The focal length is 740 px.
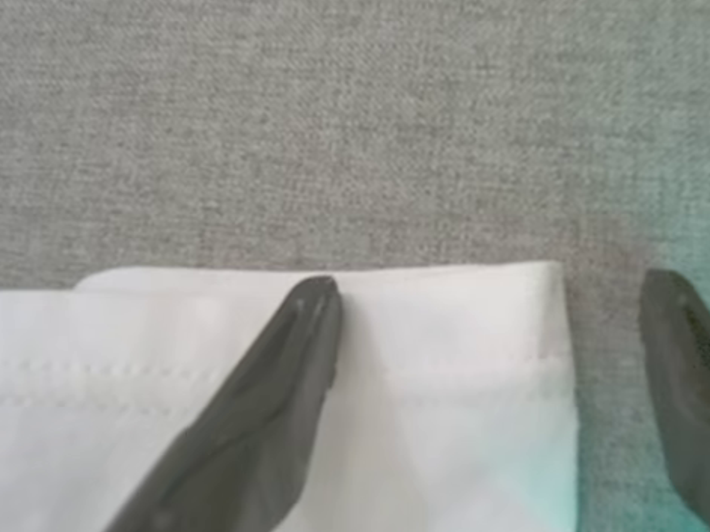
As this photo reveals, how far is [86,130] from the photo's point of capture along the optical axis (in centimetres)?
13.0

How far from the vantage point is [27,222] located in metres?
0.127

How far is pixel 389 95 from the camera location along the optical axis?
0.403 feet

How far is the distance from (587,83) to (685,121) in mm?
17

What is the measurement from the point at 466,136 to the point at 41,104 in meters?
0.073

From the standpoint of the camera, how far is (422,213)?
0.114m

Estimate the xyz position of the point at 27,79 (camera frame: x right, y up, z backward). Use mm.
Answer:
(-56, 32, -137)

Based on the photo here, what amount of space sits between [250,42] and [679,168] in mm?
75

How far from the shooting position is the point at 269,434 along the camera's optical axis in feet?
0.278

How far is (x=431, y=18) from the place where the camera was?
0.125 metres

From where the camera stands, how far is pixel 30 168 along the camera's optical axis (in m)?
0.130

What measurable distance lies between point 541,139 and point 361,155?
29mm

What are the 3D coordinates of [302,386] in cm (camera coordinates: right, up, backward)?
(-0.6, -1.5, -9.3)

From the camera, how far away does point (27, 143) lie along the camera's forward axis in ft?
0.434

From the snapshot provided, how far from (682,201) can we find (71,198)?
0.095 meters

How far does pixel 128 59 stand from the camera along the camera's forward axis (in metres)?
0.133

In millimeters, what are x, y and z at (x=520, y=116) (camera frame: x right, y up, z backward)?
(26, 24, -116)
